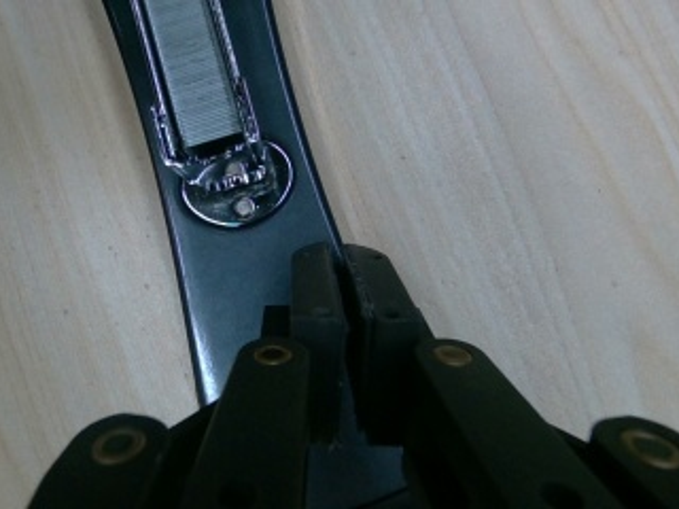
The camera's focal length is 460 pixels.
[request] Distance of the round metal anvil plate near <234, 189> from the lens? Use a full sentence.
[reply] The camera is separated from the round metal anvil plate near <234, 189> by 12.3 cm.
[request] How much is the distance from point <482, 300> to point <179, 397>? Use a full sentence.
[reply] The real-world distance between point <482, 300> and point <179, 397> is approximately 8.8 cm.
[request] Checking: how far is point <478, 217> from my camera right now? Tell me briefly.
[reply] The photo places point <478, 217> at a depth of 13.3 cm.
[request] I need the actual distance from point <457, 202> to the round metal anvil plate near <234, 189>, not the on-screen one. Use a full sentence.
[reply] Taking depth into account, point <457, 202> and the round metal anvil plate near <234, 189> are 6.2 cm apart.
[request] Point <482, 300> — depth? Tell me briefly.
[reply] The depth of point <482, 300> is 13.1 cm.
